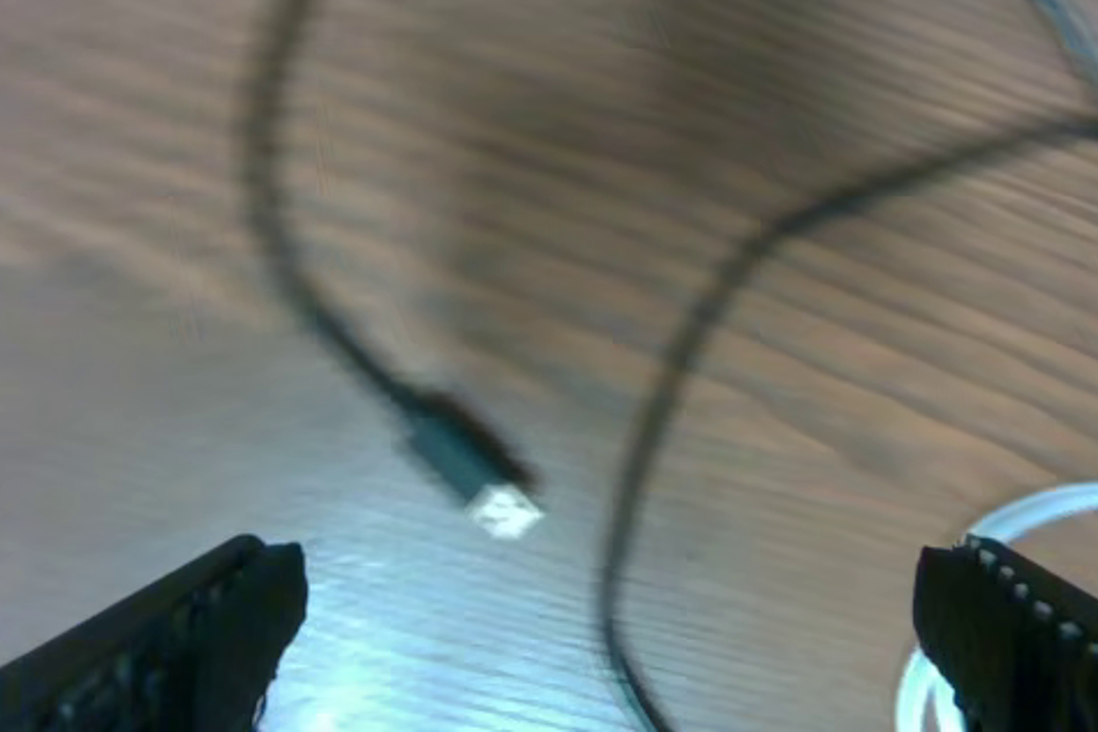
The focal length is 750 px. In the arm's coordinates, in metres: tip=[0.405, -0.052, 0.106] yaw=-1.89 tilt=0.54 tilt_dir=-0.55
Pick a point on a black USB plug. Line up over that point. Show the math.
Black USB plug: at (456, 444)
Going straight down, the gripper lands at: (556, 466)
Offset right in the picture ≈ -0.026 m
Offset up in the picture ≈ 0.006 m
Picture right, in the arm's axes = (cos(yaw), sin(yaw)) = (cos(-1.89), sin(-1.89)) = (-0.314, -0.949)
Picture up, in the arm's axes = (-sin(yaw), cos(yaw)) = (0.949, -0.314)
Move = offset right × picture right + offset up × picture up = -0.026 × (-0.314, -0.949) + 0.006 × (0.949, -0.314) = (0.014, 0.023) m
Goal = tip + move = (0.405, -0.052) + (0.014, 0.023) = (0.419, -0.029) m
Distance to move = √(0.014² + 0.023²) = 0.027 m
Lined up to begin with (within 0.02 m)? 0.027 ≥ 0.02, so no
